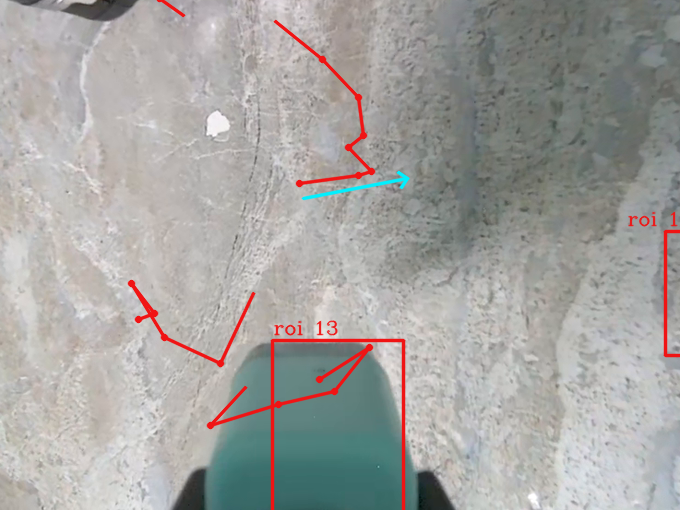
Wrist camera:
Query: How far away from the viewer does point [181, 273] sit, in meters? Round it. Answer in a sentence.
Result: The distance between the camera and point [181, 273] comes out to 0.20 m.
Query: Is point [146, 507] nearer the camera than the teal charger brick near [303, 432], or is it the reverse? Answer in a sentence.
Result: Comparing point [146, 507] and the teal charger brick near [303, 432], the smaller distance from the camera belongs to the teal charger brick near [303, 432].
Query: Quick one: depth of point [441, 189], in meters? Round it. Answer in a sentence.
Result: Seen from the camera, point [441, 189] lies at a depth of 0.16 m.
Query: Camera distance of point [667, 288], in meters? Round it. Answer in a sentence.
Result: The distance between the camera and point [667, 288] comes out to 0.14 m.
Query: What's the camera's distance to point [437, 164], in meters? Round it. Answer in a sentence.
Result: Point [437, 164] sits 0.16 m from the camera.
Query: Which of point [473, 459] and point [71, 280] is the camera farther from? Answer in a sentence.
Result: Of point [473, 459] and point [71, 280], the more remote from the camera is point [71, 280].
